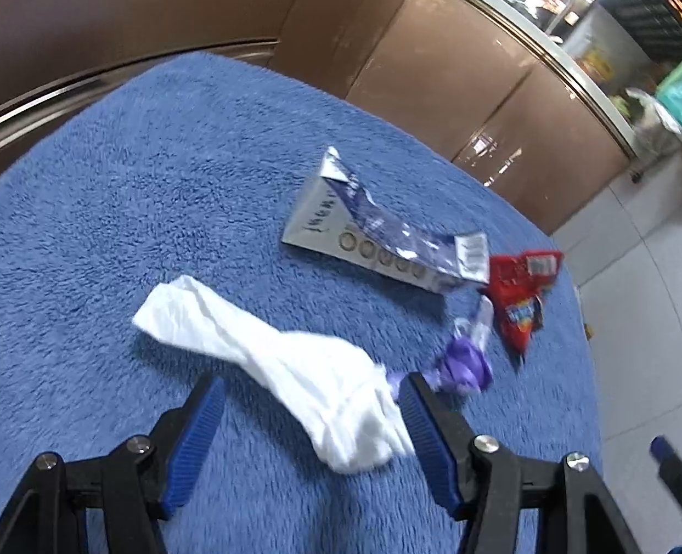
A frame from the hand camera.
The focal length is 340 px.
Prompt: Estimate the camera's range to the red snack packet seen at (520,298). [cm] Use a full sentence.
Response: From the lens, the red snack packet seen at (520,298) is about 24.4 centimetres away.

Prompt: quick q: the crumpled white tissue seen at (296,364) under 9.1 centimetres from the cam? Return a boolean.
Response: false

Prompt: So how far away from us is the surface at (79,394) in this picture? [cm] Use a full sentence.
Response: The distance between the lens and the surface at (79,394) is 10.0 centimetres.

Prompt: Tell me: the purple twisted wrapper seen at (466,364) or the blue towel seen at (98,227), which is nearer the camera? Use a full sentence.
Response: Depth-wise, of the purple twisted wrapper seen at (466,364) and the blue towel seen at (98,227), the nearer is the blue towel.

